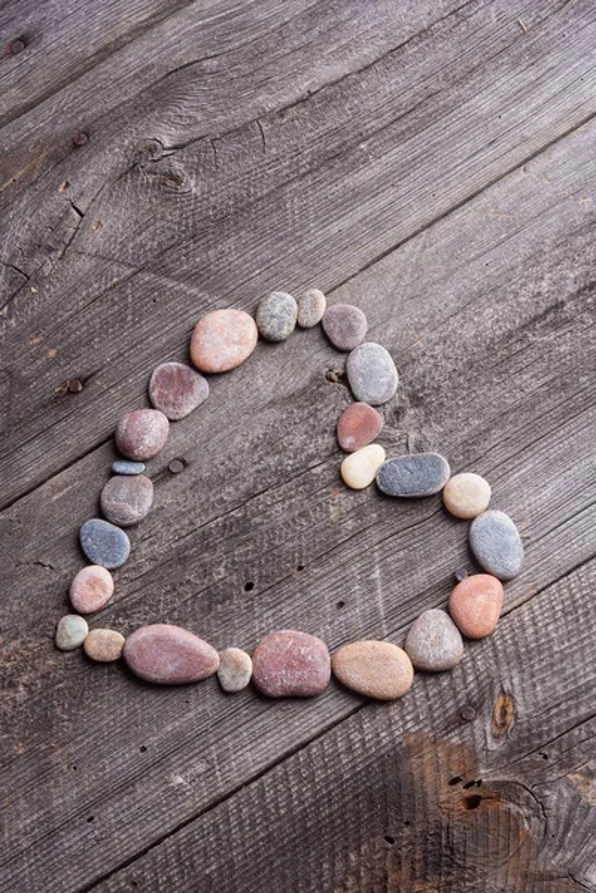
distance from camera to the reddish brown stone at (291, 666) (cm)? Just the number. 61.6
Work out how far the flat oval stone at (169, 655) is from the camera's viewpoint. Use cm. Just the number. 61.7
Depth reading at the surface at (84, 192) (cm)? Just the number. 65.4
Could you work out the distance between the surface at (391, 563) and the reddish brown stone at (291, 666) (cm)? Just the number. 6.1
Depth of the stone arrangement from the viewer (cm)? Just the number. 62.8
What distance is there between the speckled grey pebble at (413, 475) and the stone arrangement at (359, 472) (cm)? Just the number. 2.3
How far is the speckled grey pebble at (413, 475) from where the picture was taken (cm)? Just the number. 62.7
